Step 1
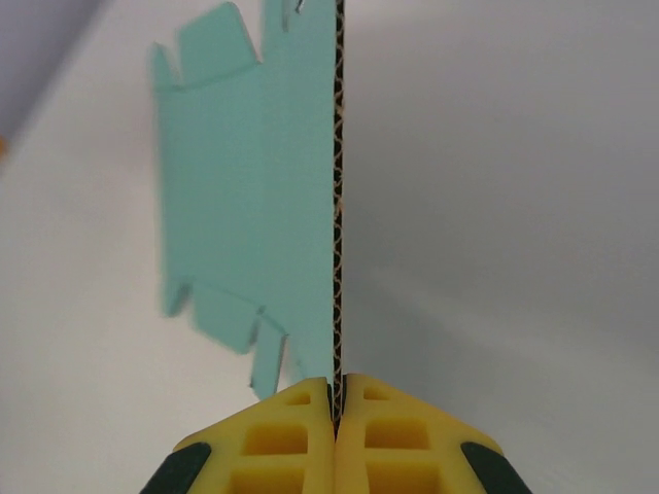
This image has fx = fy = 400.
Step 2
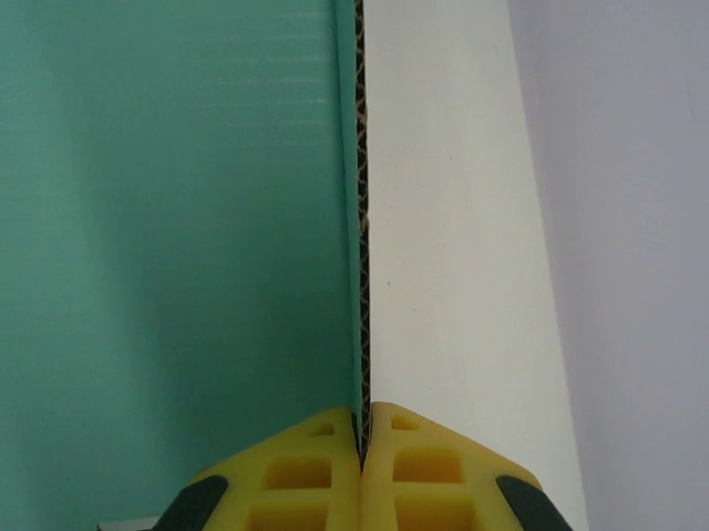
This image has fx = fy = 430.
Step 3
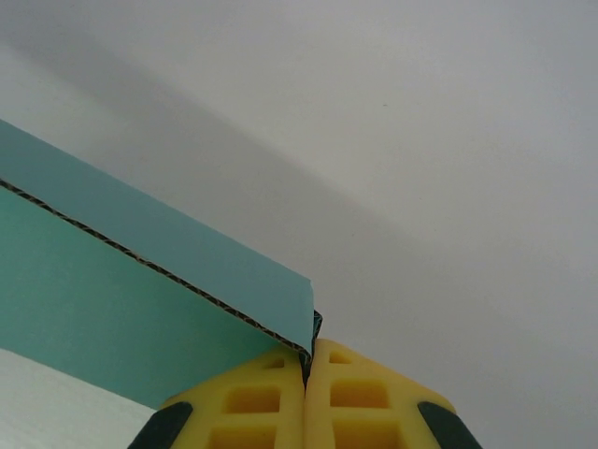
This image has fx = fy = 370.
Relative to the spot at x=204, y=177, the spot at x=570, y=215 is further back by 2.4 inches.
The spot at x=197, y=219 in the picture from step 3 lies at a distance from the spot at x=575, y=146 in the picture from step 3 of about 12.1 inches.
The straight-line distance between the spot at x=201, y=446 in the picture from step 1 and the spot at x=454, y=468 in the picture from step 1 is 1.5 inches.
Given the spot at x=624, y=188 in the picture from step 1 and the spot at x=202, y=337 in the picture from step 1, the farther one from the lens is the spot at x=202, y=337 in the picture from step 1.
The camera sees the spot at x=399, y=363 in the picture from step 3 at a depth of 8.7 inches.
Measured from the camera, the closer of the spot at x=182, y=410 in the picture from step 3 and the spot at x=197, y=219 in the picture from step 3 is the spot at x=182, y=410 in the picture from step 3.
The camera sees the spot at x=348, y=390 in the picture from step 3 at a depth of 2.8 inches.
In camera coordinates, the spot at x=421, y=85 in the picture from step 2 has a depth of 10.9 inches.
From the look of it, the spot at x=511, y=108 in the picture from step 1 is 9.6 inches from the camera.
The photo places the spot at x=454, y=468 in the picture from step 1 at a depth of 2.2 inches.
